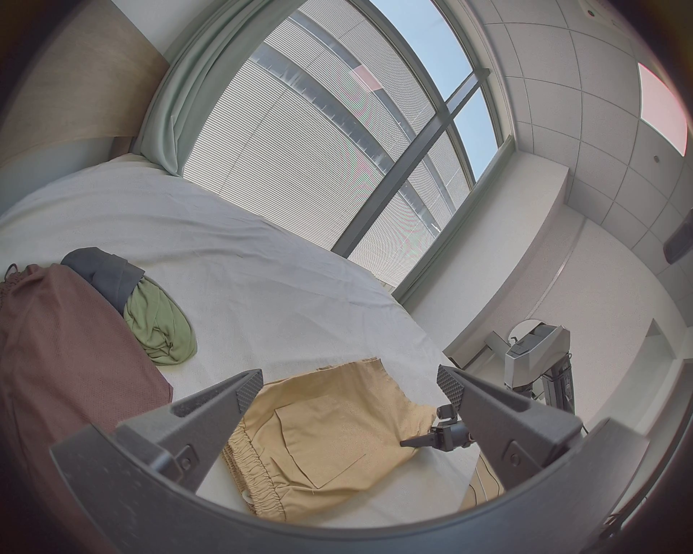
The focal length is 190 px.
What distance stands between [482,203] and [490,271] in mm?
857

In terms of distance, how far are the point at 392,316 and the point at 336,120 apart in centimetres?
133.1

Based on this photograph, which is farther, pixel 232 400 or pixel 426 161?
pixel 426 161

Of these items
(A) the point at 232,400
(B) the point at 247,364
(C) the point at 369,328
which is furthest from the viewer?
(C) the point at 369,328

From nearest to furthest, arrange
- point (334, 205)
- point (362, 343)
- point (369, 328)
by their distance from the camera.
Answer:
1. point (362, 343)
2. point (369, 328)
3. point (334, 205)

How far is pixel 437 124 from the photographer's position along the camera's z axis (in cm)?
125.3

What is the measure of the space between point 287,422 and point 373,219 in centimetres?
150.4

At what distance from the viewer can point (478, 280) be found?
1.793m

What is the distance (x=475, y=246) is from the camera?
6.138ft

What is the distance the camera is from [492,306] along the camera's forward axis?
188.5 centimetres

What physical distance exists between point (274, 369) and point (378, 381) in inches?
10.48

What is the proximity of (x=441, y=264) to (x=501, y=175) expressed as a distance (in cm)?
144.1

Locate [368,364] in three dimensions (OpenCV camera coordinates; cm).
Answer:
(6.0, 23.1, 46.6)

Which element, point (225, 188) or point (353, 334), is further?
point (225, 188)

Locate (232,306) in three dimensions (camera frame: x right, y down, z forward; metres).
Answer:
(-0.244, 0.063, 0.362)

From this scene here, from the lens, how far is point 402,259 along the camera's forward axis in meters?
2.080

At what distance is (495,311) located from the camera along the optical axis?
2004 millimetres

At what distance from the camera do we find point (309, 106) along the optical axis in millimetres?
895

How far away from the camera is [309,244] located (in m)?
1.219

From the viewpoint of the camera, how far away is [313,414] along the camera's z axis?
0.844 ft

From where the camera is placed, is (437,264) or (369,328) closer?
(369,328)

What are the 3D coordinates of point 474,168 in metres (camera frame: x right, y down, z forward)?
(1.608, -1.363, 1.846)

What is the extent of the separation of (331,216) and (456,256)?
1.524 meters
